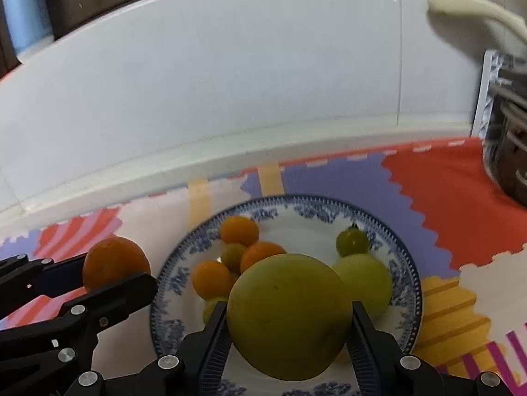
Find which of the yellow-green fruit at <288, 306> and the blue-and-white plate lies farther from the camera.
The blue-and-white plate.
How wide does the yellow-green fruit at <288, 306> measure?
44 mm.
